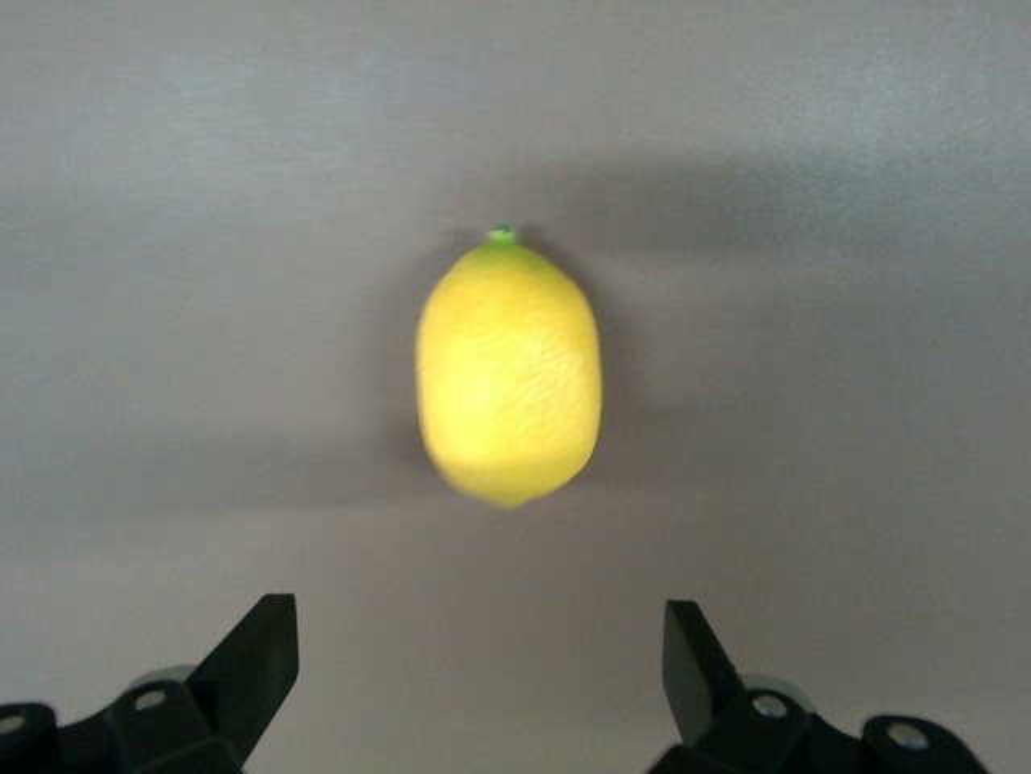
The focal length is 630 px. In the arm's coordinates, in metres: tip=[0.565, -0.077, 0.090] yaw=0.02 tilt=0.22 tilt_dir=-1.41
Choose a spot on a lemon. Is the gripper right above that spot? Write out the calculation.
Lemon: pixel (511, 371)
Going straight down, the gripper lands at: (487, 479)
Error right in the image ≈ 0.010 m
Error up in the image ≈ 0.061 m
Image right, in the arm's axes = (cos(yaw), sin(yaw)) = (cos(0.02), sin(0.02)) = (1.000, 0.020)
Image up, in the arm's axes = (-sin(yaw), cos(yaw)) = (-0.020, 1.000)
Move = error right · image right + error up · image up = 0.010 · (1.000, 0.020) + 0.061 · (-0.020, 1.000) = (0.009, 0.061) m
New position = tip + move = (0.565, -0.077) + (0.009, 0.061) = (0.574, -0.016) m
Length of the move = √(0.009² + 0.061²) = 0.062 m
Lined up (within 0.02 m)? 0.062 ≥ 0.02, so no
